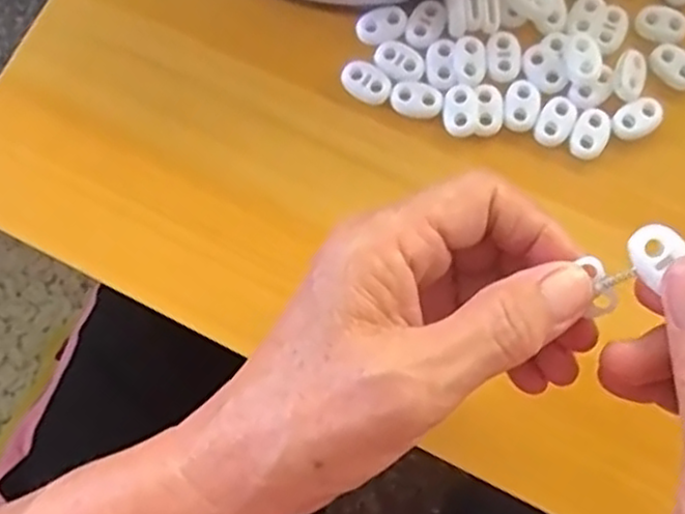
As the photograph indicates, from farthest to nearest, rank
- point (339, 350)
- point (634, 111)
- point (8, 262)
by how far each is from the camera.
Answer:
point (8, 262) → point (634, 111) → point (339, 350)

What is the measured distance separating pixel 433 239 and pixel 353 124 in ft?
0.385

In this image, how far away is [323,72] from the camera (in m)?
0.327

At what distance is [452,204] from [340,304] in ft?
0.146

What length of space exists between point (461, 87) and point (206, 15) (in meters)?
0.118

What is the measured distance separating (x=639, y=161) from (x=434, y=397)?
0.175m

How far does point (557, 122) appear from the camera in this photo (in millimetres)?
316

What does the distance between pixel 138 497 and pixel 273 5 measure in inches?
8.52

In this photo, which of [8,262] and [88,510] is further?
[8,262]

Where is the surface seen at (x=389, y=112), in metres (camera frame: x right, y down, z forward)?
(0.020, -0.062, 0.325)

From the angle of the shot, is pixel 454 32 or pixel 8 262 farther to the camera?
pixel 8 262

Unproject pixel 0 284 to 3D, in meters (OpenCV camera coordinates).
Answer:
(-0.348, 0.028, 0.788)

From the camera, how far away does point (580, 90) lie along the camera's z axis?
12.55 inches

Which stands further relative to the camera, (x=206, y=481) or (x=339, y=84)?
(x=339, y=84)

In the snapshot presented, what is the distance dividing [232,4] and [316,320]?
18.6 cm

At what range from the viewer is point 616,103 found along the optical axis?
31.9 centimetres

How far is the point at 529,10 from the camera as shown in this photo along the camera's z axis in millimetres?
322

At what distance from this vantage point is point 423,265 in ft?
0.730

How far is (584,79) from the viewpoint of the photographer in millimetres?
313

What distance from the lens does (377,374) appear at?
0.653 ft

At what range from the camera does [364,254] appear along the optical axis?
0.213 meters

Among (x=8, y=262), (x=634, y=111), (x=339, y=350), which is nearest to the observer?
(x=339, y=350)

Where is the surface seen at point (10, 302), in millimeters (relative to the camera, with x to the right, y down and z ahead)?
(-337, 46, 788)
